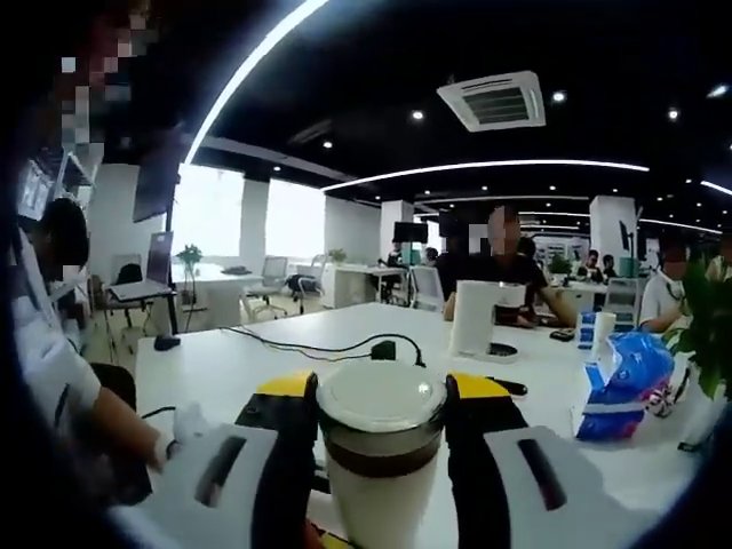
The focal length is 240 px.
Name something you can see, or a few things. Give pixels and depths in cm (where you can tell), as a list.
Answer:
- black cable [312,348]
- blue packet [623,383]
- lid [380,400]: 8.7 cm
- white jug-like appliance [478,320]: 62.6 cm

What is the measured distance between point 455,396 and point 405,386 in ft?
0.075

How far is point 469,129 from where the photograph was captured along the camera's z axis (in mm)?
2464

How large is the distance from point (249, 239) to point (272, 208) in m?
0.898

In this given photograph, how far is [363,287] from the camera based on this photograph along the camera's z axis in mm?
4350

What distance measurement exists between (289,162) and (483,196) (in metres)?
4.333

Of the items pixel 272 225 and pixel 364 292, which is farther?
pixel 272 225

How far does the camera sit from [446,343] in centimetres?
74.1

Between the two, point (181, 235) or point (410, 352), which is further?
point (181, 235)

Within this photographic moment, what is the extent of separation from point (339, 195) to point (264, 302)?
3.518 metres

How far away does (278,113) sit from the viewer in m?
2.756

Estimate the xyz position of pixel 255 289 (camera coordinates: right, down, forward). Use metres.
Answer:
(-1.827, 0.336, 3.275)

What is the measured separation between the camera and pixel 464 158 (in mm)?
3924

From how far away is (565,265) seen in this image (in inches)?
95.54

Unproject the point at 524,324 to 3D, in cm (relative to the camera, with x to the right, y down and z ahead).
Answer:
(63.5, 24.6, 88.7)

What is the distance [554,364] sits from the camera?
50.4cm

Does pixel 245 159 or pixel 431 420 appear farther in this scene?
pixel 245 159

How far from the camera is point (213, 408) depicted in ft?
0.982
